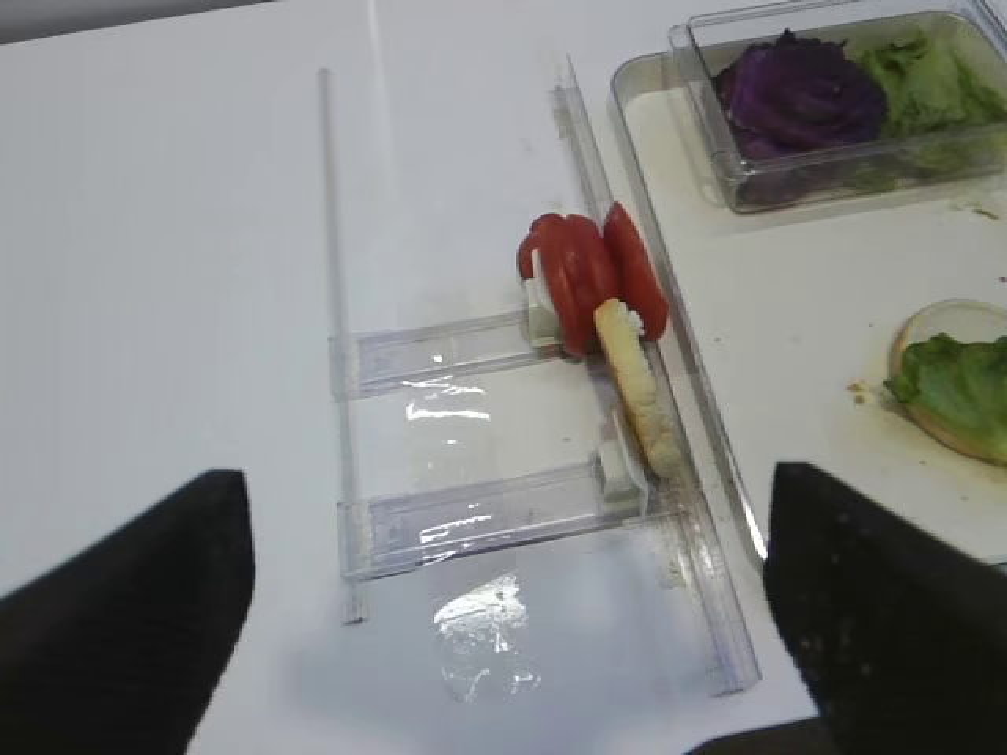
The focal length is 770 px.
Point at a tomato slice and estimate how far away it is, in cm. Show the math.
Position in the image: (641, 291)
Endpoints: (609, 213), (659, 336)
Span in pixels = sqrt((659 - 609)^2 + (336 - 213)^2) = 133 px
Actual span ≈ 7.3 cm
Distance from the camera = focal length * actual span / span in pixels = 770 * 7.3 / 133 = 42.3 cm
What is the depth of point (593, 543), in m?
0.385
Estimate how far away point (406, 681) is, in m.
0.359
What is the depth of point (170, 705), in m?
0.094
